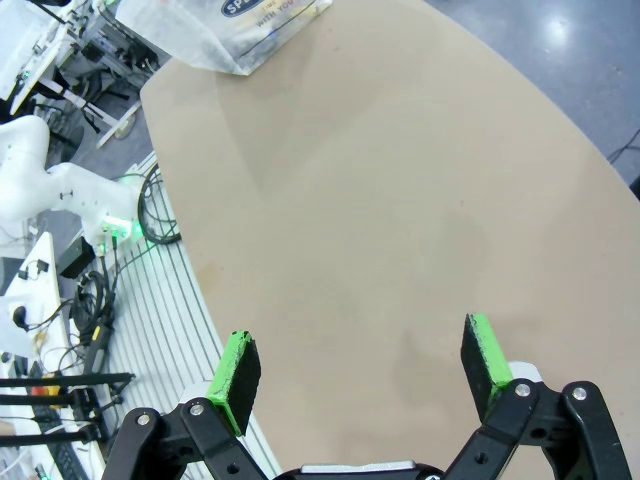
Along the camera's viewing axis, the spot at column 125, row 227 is 777mm out.
